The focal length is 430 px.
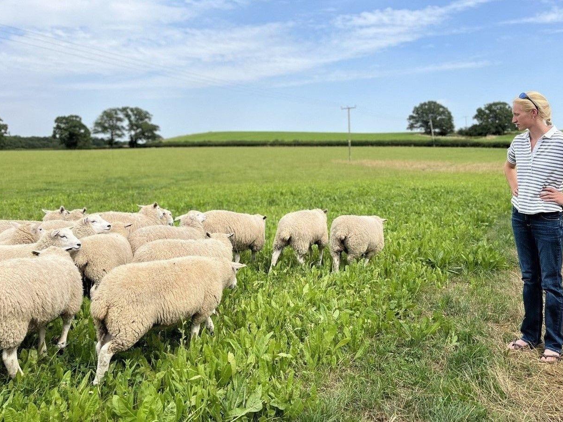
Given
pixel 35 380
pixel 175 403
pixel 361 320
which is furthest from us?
pixel 361 320

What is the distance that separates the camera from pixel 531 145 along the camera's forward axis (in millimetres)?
4506

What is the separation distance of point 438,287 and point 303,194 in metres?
13.3

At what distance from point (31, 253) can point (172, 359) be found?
9.13 feet

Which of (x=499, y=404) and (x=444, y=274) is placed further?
(x=444, y=274)

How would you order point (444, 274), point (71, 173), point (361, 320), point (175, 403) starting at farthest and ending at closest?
point (71, 173)
point (444, 274)
point (361, 320)
point (175, 403)

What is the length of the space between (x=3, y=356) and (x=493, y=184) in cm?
2431

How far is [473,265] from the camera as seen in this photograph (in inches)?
303

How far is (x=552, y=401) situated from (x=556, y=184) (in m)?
2.10

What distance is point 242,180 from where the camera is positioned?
32.2 metres

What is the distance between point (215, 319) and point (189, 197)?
13954 millimetres

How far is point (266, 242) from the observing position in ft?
31.8

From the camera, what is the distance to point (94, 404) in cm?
354

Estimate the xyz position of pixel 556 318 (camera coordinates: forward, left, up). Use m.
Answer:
(4.53, -2.98, -1.16)

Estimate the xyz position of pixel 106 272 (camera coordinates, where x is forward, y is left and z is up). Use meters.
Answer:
(6.04, 2.42, -0.85)

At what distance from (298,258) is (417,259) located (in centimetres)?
224

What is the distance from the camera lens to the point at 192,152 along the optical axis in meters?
73.0

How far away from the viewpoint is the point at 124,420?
3292 mm

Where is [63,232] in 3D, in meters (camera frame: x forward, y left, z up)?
(6.02, 3.00, -0.29)

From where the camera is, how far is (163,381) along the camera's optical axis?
13.5 feet

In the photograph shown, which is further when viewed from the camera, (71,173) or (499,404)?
(71,173)

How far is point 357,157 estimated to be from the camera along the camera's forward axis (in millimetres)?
64571

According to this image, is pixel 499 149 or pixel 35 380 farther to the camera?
pixel 499 149
